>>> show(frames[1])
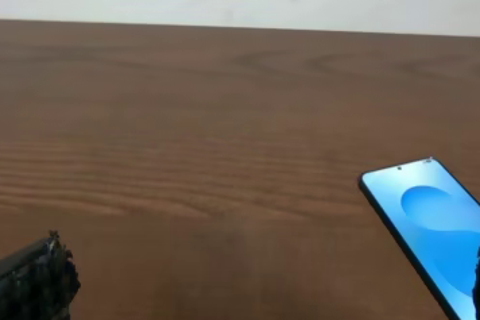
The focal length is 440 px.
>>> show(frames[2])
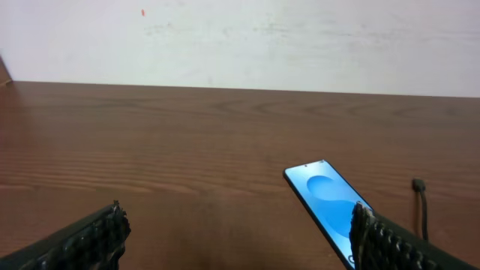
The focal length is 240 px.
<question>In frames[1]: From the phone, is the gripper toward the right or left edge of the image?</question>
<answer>left</answer>
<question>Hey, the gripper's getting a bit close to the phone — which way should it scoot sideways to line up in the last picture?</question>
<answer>right</answer>
